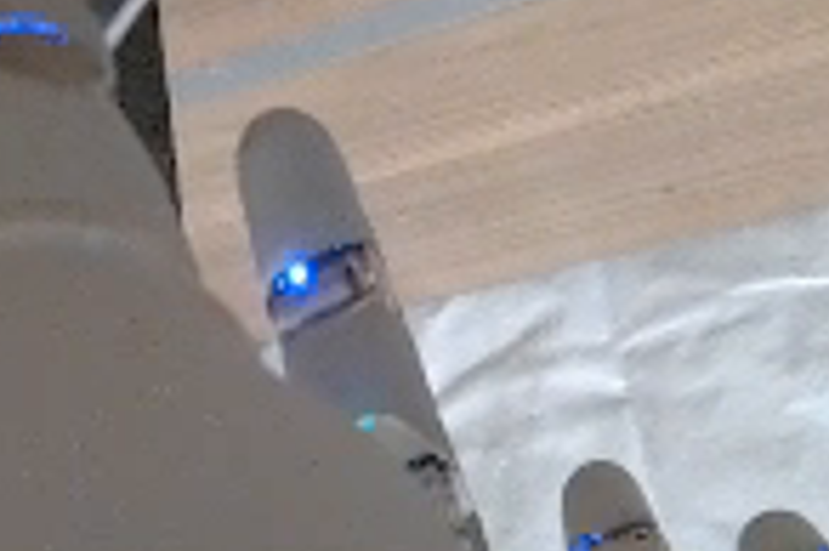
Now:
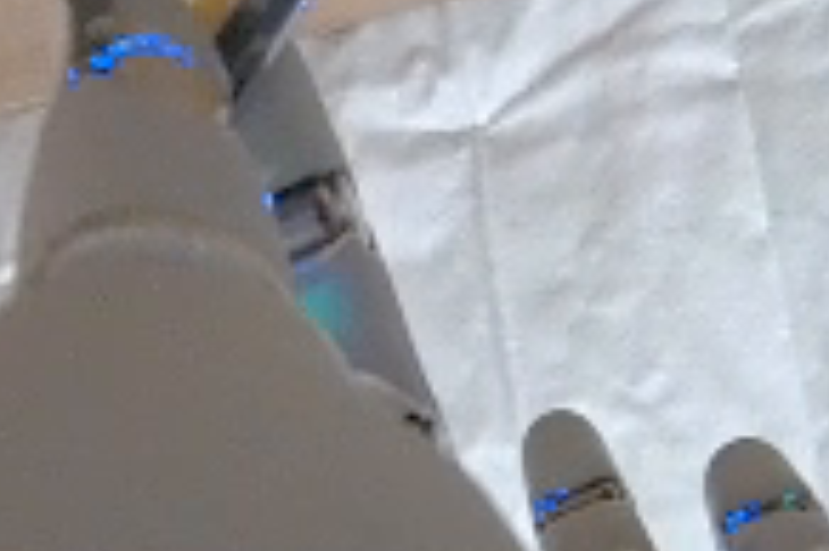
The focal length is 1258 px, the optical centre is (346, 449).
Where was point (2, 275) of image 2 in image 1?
out of view
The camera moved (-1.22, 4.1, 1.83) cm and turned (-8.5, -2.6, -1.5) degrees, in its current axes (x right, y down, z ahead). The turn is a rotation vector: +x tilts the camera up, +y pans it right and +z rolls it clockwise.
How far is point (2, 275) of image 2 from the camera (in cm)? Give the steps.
Same point in image 1: out of view, so can't triangulate
Depth ≈ 62.7 cm
